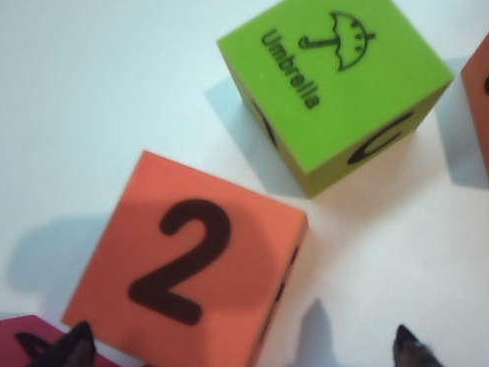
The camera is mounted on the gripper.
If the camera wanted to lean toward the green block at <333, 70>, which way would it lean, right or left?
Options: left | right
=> right
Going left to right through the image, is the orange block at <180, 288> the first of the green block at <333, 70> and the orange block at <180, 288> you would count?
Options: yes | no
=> yes
